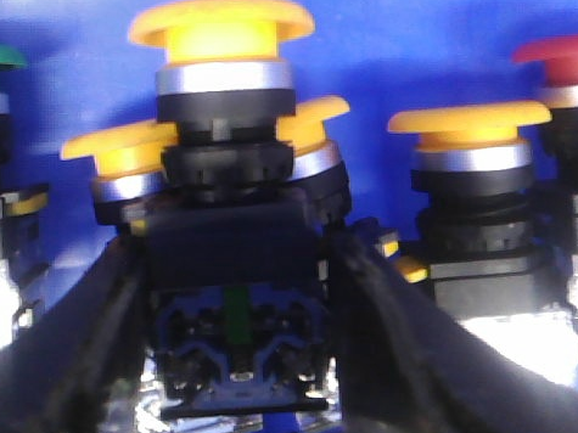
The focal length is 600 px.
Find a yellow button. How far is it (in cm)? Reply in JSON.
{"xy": [211, 28], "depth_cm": 11.7}
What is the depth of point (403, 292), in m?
0.092
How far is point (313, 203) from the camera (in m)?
0.144
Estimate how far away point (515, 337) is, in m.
0.147
